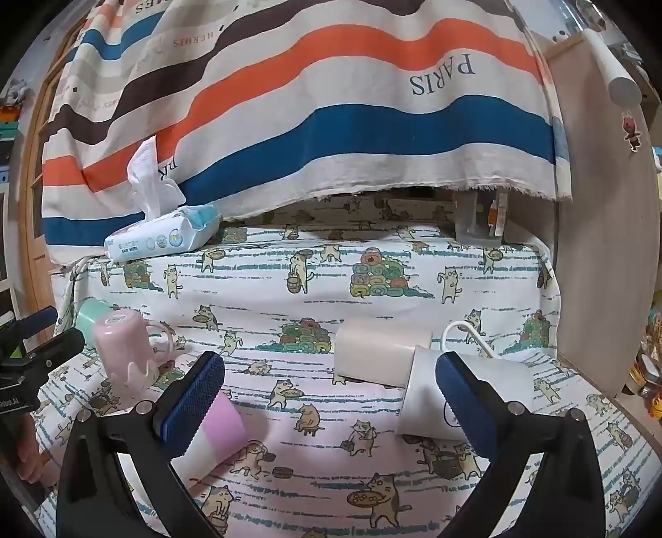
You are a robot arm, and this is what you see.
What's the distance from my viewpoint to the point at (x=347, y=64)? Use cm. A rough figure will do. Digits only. 23
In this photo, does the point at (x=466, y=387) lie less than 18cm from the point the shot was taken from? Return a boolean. True
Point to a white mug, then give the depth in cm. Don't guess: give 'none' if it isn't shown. (x=424, y=397), 16cm
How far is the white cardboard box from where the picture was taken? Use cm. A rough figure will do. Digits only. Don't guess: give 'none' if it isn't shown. none
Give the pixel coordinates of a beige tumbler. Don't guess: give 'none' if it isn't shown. (x=372, y=352)
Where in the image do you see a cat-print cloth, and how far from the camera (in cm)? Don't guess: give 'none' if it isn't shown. (x=290, y=282), 32cm
